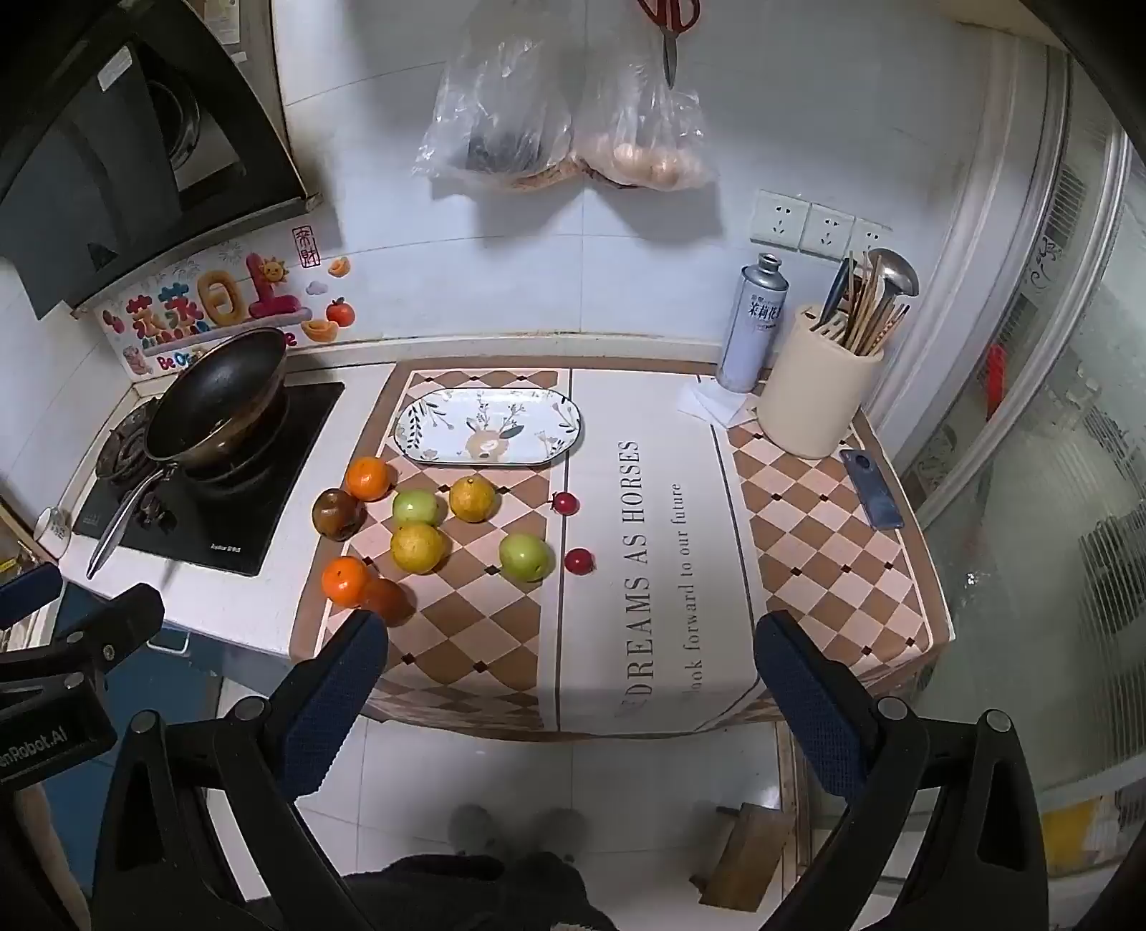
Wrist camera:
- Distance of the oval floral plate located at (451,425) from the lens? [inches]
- 26.1 inches, roughly.
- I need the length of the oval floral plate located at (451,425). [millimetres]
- 284 millimetres or so.
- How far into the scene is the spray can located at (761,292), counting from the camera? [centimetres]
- 57.2 centimetres from the camera.
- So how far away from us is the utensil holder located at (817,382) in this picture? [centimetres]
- 53.6 centimetres or so.
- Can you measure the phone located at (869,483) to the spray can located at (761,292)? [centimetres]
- Just about 34.4 centimetres.
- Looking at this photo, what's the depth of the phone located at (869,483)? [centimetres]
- The camera is 59.3 centimetres from the phone located at (869,483).
